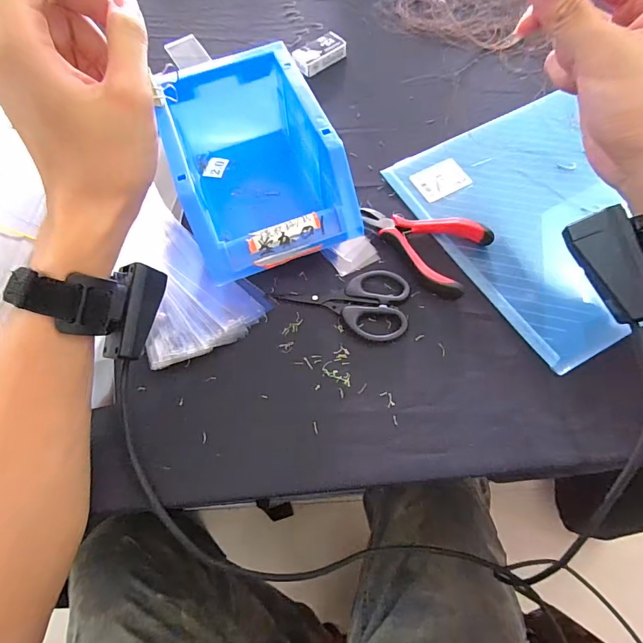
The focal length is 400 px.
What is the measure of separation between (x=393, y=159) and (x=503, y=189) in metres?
0.11

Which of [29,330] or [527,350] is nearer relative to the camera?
[29,330]

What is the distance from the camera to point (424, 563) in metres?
0.43

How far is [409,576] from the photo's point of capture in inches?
16.98

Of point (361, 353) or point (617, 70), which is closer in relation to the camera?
point (617, 70)

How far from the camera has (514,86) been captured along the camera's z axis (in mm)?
431

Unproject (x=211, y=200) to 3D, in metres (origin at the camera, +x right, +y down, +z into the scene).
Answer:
(-0.104, -0.114, 0.378)

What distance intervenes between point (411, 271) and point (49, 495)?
0.965ft

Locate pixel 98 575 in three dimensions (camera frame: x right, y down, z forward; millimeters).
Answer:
(-250, 285, 449)

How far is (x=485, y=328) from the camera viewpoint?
1.019 feet

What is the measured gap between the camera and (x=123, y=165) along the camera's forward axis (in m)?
0.23

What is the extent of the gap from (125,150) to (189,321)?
12.9cm

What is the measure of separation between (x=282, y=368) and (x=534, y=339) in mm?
191

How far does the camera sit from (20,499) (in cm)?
22.8

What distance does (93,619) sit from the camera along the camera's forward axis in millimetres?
429

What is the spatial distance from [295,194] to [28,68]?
217 mm

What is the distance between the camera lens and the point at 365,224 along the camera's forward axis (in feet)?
1.16

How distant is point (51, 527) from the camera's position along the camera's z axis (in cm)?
24.0

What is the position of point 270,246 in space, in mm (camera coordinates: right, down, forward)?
(-40, -58, 309)

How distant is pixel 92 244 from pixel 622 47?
12.16 inches

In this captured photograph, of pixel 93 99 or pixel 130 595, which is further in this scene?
pixel 130 595

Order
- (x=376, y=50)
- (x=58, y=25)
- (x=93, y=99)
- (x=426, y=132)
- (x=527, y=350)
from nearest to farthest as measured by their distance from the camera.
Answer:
(x=93, y=99), (x=58, y=25), (x=527, y=350), (x=426, y=132), (x=376, y=50)

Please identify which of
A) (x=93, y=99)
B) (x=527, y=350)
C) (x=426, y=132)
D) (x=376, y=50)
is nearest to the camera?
(x=93, y=99)
